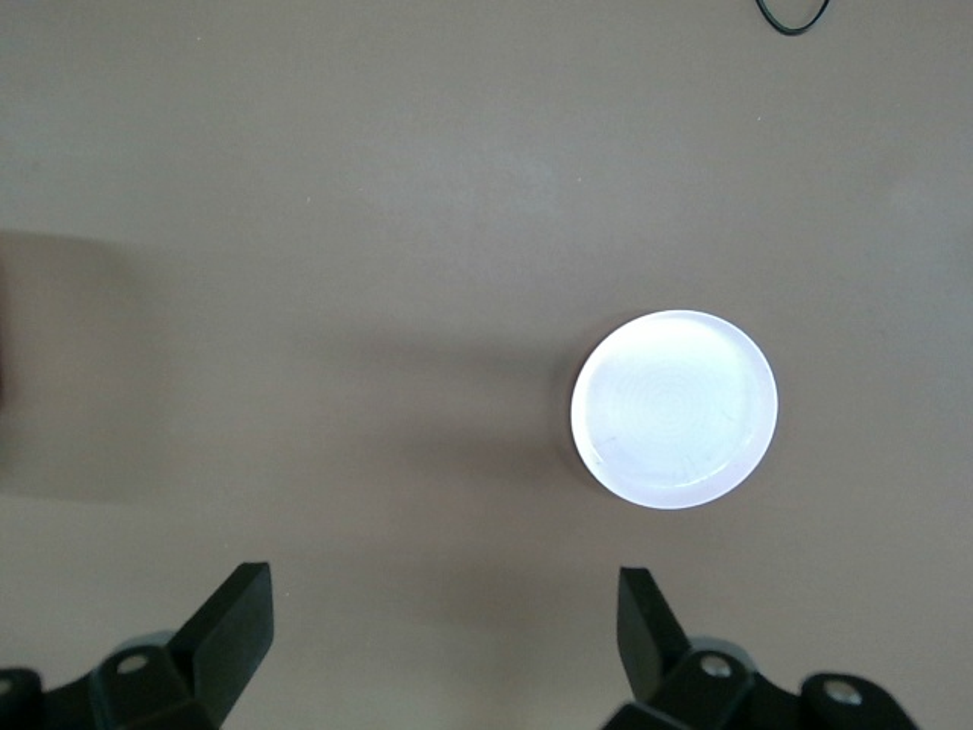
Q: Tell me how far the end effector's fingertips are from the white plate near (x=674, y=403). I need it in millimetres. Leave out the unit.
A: 420
